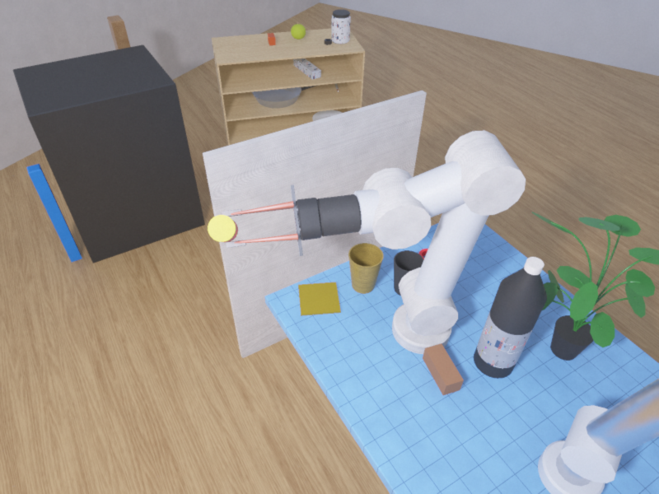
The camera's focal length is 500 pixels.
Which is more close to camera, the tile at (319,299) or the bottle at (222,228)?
the bottle
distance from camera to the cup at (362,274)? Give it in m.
about 1.19 m
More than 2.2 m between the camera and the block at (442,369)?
no
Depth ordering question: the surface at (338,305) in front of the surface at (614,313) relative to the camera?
yes
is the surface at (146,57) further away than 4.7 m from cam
no
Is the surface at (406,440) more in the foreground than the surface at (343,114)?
yes
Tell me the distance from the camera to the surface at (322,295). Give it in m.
about 1.23 m
